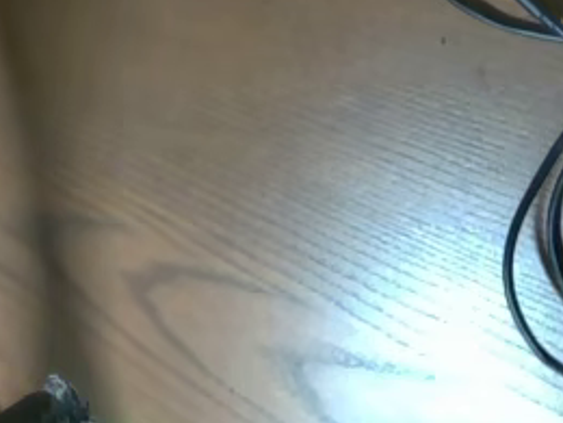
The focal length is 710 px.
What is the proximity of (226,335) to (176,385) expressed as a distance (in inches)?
2.20

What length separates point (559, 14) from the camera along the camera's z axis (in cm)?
28.9

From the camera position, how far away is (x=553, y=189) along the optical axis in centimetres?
30.8

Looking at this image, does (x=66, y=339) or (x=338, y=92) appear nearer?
(x=338, y=92)

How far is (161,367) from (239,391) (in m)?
0.06

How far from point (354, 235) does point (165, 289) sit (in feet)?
0.44

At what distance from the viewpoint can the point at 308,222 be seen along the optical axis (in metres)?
0.37

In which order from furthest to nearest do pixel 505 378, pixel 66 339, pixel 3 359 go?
1. pixel 3 359
2. pixel 66 339
3. pixel 505 378

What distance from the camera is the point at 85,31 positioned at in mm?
419

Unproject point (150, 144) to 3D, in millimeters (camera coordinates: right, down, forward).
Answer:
(-75, -39, 414)

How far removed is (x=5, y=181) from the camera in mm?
482

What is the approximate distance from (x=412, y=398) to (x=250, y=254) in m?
0.12

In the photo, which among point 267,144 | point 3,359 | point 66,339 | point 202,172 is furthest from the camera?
point 3,359

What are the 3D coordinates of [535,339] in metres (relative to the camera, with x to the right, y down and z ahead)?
(0.120, 0.060, 0.326)

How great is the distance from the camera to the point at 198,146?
0.40m

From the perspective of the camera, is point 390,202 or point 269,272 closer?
point 390,202

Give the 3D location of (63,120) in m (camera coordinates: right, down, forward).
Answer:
(-0.134, -0.057, 0.443)

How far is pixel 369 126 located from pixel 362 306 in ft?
0.31

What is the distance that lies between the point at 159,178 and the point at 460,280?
0.603ft

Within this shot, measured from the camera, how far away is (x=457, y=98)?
31.9cm

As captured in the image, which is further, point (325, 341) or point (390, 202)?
point (325, 341)

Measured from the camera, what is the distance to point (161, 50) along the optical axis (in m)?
0.40

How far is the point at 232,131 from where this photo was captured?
0.38 meters
